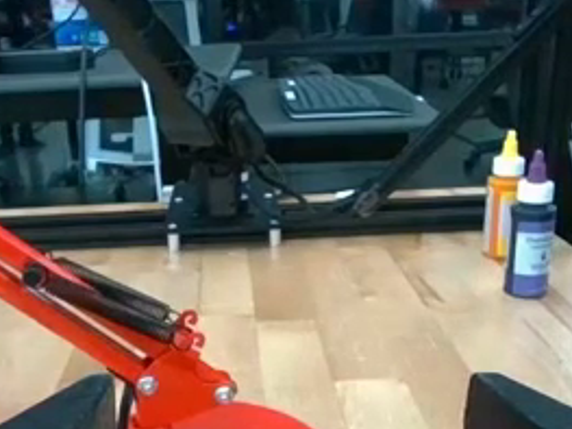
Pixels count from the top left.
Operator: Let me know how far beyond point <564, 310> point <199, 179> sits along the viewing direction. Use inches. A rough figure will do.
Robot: 7 inches.
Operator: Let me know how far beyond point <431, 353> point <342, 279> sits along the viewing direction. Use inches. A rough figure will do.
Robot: 6 inches.
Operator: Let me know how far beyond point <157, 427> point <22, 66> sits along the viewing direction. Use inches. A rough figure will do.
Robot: 41 inches.
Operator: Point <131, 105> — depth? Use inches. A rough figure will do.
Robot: 50 inches.
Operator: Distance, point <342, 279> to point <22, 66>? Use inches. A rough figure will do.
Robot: 38 inches.
